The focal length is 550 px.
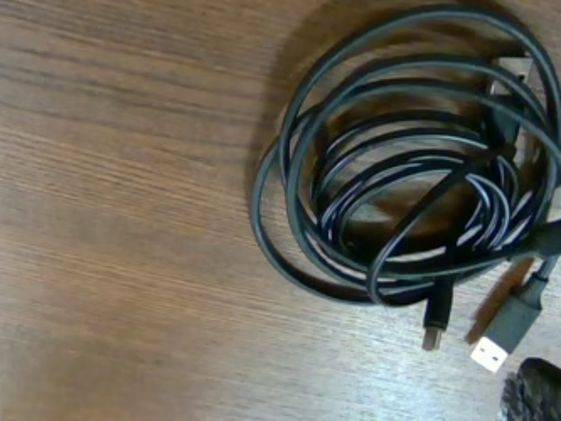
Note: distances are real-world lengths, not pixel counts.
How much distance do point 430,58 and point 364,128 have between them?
0.101ft

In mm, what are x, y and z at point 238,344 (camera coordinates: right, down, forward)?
(-19, 60, 246)

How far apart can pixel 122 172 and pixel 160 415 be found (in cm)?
13.5

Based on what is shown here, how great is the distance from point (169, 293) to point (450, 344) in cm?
12.7

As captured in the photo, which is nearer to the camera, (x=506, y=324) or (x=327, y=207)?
(x=327, y=207)

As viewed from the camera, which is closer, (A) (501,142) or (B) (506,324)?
(A) (501,142)

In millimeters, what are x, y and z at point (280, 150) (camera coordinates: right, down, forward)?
(0, -21, 188)

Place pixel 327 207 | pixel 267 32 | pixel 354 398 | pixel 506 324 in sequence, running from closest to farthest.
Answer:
pixel 267 32 < pixel 327 207 < pixel 506 324 < pixel 354 398

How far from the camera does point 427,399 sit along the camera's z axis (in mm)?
269

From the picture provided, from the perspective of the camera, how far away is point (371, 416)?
27.4 centimetres

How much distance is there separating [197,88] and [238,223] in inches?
2.19

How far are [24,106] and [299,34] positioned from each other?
9.7 centimetres

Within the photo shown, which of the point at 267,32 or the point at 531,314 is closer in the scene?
the point at 267,32

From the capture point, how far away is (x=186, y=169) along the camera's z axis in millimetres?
198

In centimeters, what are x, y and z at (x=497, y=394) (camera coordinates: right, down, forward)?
(10.4, 8.8, 26.8)

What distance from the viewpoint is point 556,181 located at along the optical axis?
195 mm

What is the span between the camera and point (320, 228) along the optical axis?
0.651 ft

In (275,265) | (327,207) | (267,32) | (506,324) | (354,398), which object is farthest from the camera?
(354,398)

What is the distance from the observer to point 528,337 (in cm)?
24.9

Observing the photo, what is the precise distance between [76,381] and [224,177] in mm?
132

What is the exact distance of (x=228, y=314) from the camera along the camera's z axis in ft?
0.78

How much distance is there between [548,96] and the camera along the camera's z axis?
0.18 meters

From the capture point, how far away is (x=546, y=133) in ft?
0.60
